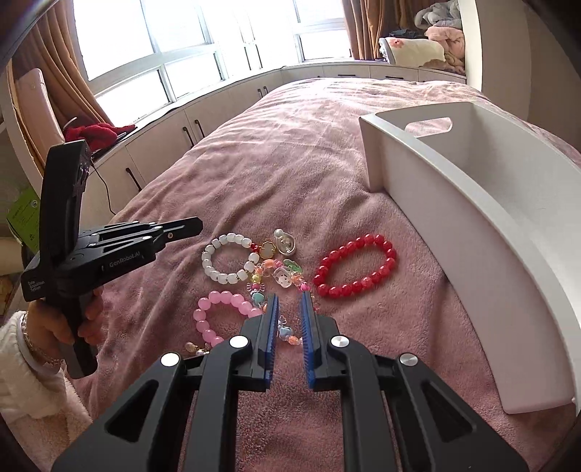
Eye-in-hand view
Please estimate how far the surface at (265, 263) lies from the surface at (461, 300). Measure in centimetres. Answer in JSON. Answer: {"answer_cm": 18.0}
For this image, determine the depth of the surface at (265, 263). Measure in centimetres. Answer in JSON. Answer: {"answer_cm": 20.9}
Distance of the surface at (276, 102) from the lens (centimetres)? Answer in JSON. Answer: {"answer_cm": 55.3}
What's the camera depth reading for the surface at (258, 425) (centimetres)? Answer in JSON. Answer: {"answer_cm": 11.6}
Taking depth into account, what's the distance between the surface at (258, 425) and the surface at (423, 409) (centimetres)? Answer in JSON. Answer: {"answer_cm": 12.9}
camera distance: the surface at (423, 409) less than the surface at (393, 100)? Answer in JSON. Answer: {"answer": true}
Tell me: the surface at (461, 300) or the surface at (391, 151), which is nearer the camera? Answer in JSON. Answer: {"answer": "surface at (461, 300)"}
